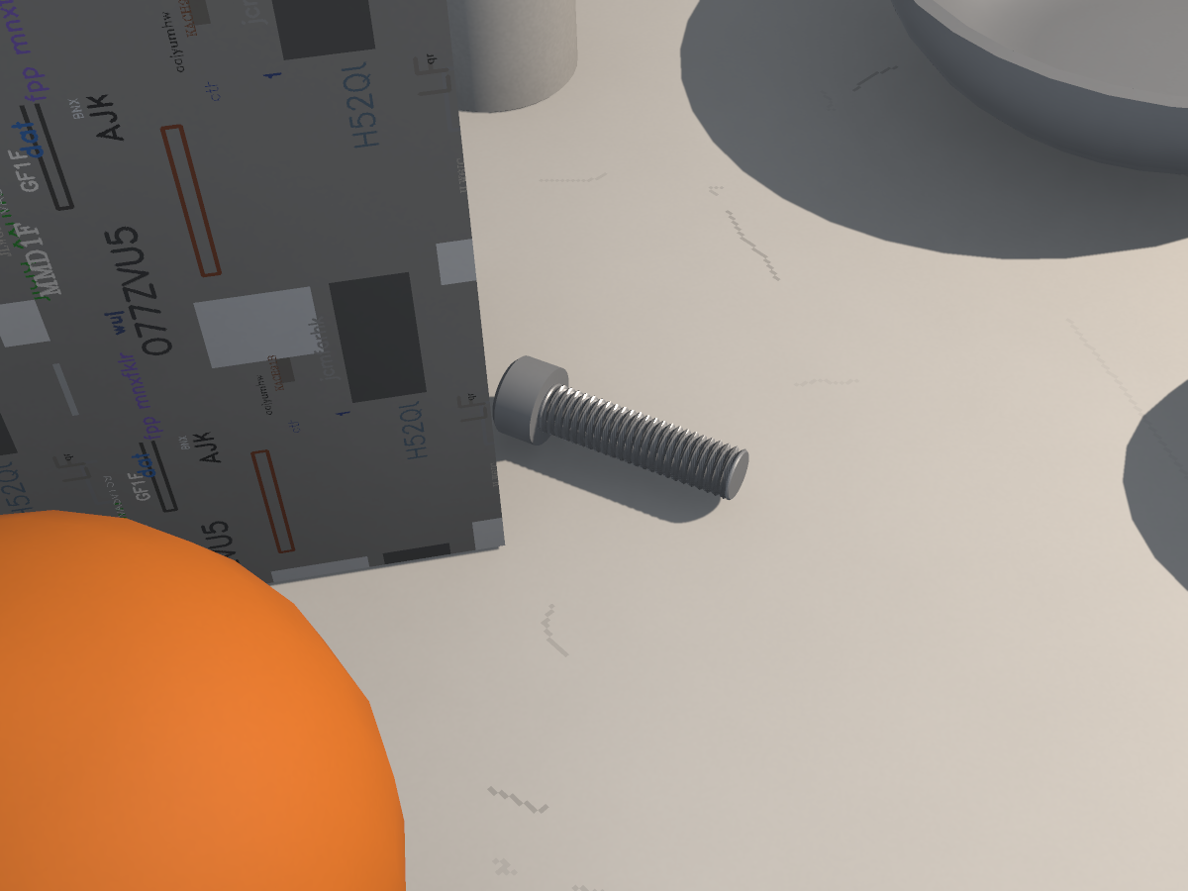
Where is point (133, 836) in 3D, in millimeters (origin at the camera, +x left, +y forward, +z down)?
(38, 129, 32)

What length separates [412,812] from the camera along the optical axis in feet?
0.657

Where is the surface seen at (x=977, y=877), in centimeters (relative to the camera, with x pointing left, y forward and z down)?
(-4.7, 19.2, 5.2)

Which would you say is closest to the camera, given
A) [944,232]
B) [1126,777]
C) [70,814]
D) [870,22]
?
[70,814]

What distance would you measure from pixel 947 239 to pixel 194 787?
179mm

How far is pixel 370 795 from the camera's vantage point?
0.497ft

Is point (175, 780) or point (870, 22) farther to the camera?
point (870, 22)

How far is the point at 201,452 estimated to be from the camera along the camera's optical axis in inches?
7.99

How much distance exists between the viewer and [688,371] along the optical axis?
0.826 ft

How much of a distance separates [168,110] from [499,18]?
0.129 meters

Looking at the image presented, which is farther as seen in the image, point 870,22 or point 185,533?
point 870,22

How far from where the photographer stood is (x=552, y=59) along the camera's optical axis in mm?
297

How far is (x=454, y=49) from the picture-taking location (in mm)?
290

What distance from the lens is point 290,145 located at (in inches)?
6.74

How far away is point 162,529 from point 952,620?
0.108m

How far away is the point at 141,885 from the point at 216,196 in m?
0.078

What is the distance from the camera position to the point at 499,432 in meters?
0.244
